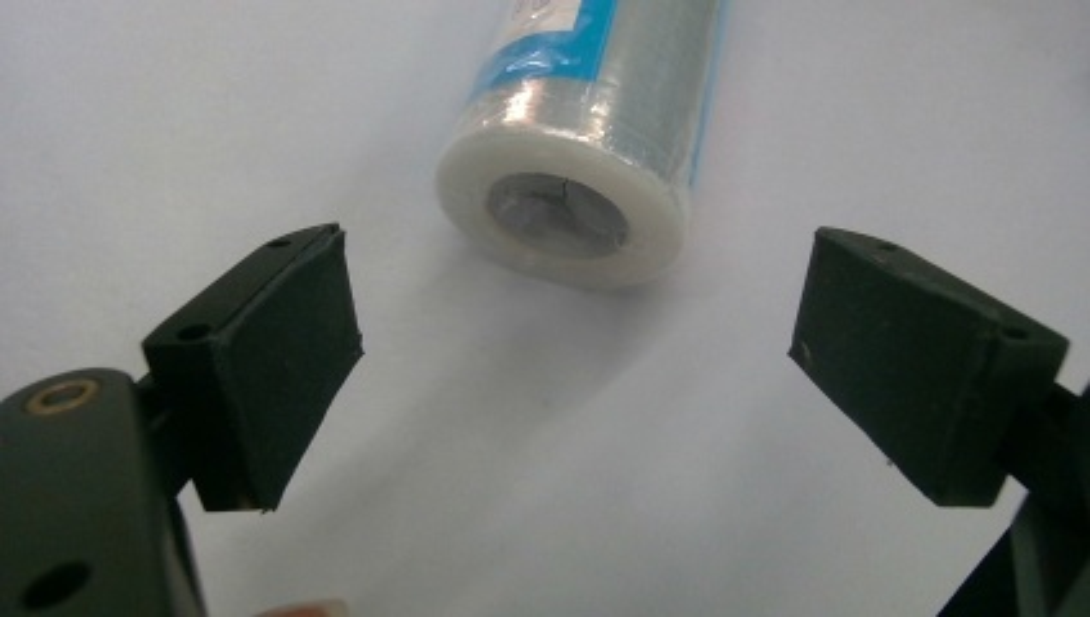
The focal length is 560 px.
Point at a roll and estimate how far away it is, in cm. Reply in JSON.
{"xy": [564, 194], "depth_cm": 13.3}
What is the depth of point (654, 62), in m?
0.12
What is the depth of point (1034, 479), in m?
0.07
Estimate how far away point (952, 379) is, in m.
0.07
